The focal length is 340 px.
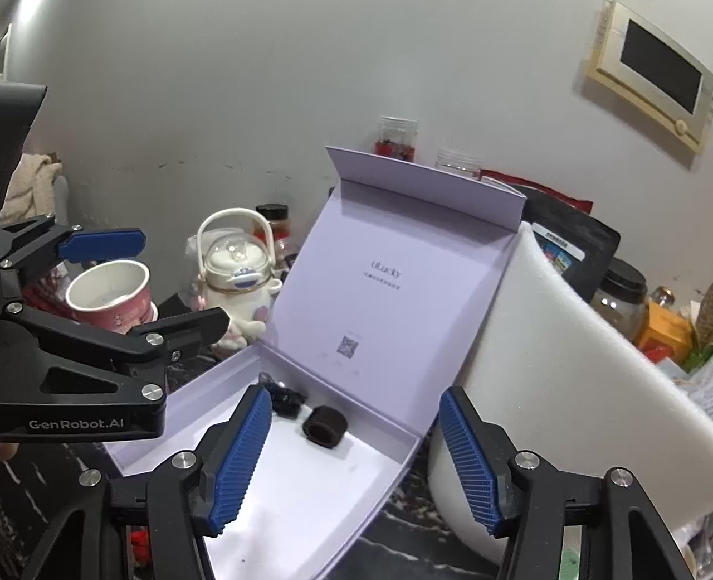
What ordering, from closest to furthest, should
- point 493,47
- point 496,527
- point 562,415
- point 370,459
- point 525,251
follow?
point 496,527 → point 562,415 → point 525,251 → point 370,459 → point 493,47

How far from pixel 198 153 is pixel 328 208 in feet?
1.34

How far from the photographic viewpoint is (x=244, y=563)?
0.21 metres

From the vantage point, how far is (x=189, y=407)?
32.7 centimetres

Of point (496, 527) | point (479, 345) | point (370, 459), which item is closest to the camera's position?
point (496, 527)

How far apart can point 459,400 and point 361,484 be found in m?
0.26

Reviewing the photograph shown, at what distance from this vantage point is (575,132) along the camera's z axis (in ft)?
1.28

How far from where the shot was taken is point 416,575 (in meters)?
0.22

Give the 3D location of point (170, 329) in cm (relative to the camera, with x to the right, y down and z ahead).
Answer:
(-7.5, 1.5, 12.4)

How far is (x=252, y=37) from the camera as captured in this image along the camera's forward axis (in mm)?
475

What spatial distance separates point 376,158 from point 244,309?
0.722 ft

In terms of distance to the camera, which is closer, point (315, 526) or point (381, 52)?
point (315, 526)

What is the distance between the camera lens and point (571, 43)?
1.078 feet

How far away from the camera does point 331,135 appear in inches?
20.55

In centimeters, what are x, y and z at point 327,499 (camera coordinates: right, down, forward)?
(-2.8, 20.1, 28.6)

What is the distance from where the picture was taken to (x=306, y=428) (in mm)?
336

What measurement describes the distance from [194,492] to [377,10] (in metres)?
0.59

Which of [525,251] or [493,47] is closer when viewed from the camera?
[525,251]

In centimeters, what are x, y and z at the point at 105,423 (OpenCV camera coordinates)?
(-7.6, 3.9, 7.7)

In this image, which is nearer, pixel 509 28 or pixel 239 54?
pixel 509 28

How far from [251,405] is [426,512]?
27.8cm

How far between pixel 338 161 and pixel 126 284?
0.27 m

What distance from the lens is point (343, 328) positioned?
35.7 cm
